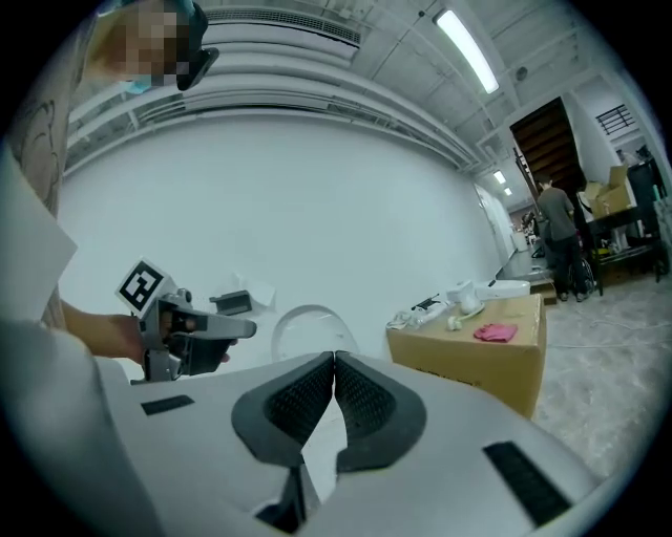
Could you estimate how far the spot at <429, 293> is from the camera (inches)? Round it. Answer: The depth is 49 inches.
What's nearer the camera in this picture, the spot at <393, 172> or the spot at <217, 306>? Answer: the spot at <217, 306>
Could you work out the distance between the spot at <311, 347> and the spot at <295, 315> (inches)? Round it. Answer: ~6 inches
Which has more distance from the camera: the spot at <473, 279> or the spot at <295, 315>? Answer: the spot at <473, 279>
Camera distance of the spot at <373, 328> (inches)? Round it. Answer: Roughly 38 inches.
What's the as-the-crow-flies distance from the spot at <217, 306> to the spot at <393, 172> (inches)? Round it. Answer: The distance is about 70 inches.
